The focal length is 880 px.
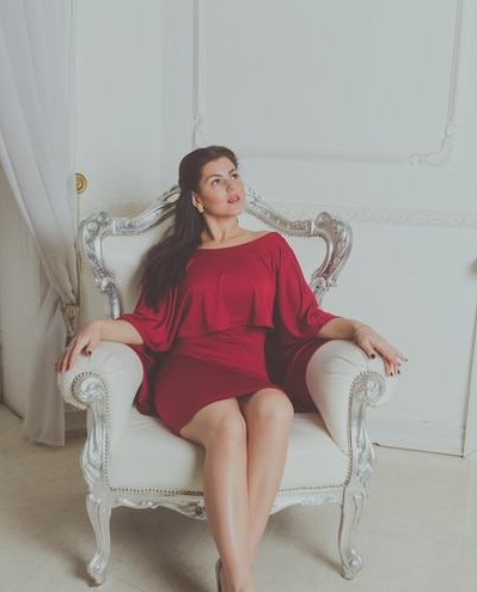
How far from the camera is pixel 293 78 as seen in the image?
10.9 ft

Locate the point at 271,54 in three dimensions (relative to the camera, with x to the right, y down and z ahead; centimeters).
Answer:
(13, -90, 332)

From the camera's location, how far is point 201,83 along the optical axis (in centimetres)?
343

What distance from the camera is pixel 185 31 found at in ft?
11.3

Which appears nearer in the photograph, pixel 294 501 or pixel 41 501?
pixel 294 501

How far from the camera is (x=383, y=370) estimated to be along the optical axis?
2.35 meters

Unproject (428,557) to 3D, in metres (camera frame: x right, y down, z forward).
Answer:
(0.55, 0.76, 2.55)

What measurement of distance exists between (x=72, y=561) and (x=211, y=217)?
1.08 m

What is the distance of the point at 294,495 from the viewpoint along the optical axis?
2.31 metres

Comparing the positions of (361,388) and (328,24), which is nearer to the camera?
(361,388)

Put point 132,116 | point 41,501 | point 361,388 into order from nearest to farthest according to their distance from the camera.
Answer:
1. point 361,388
2. point 41,501
3. point 132,116

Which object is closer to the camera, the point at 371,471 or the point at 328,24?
the point at 371,471

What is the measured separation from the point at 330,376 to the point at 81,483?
107 cm

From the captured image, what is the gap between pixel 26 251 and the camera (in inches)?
131

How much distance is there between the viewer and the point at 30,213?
3.07 meters

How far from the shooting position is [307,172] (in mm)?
3346

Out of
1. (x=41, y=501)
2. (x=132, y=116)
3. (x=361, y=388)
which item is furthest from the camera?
(x=132, y=116)

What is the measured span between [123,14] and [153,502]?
190 cm

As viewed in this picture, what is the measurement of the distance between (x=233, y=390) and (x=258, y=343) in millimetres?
290

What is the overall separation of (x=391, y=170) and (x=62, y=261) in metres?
1.24

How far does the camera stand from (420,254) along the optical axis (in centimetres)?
326

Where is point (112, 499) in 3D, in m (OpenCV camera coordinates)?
(-0.33, 0.54, 2.33)

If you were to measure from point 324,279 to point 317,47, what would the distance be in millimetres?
968
